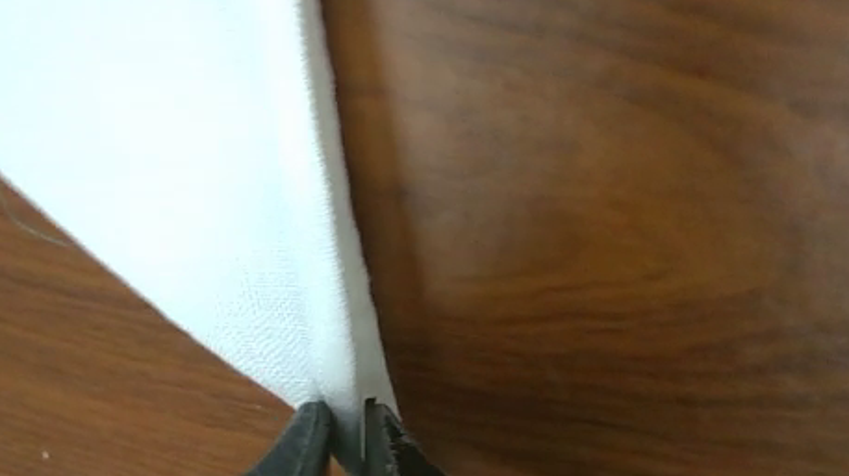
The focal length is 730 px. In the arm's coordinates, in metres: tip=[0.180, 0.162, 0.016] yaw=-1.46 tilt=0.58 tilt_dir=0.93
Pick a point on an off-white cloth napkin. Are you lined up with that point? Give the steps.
Off-white cloth napkin: at (108, 30)
Going straight down, the gripper lands at: (345, 415)
Error right in the image ≈ -0.047 m
Error up in the image ≈ 0.072 m
Image right, in the arm's axes = (cos(yaw), sin(yaw)) = (cos(-1.46), sin(-1.46)) = (0.111, -0.994)
Image up, in the arm's axes = (-sin(yaw), cos(yaw)) = (0.994, 0.111)
Move = error right × image right + error up × image up = -0.047 × (0.111, -0.994) + 0.072 × (0.994, 0.111) = (0.066, 0.055) m
New position = tip + move = (0.180, 0.162) + (0.066, 0.055) = (0.246, 0.217) m
Distance to move = √(0.066² + 0.055²) = 0.086 m
Lined up (within 0.02 m)? 0.086 ≥ 0.02, so no
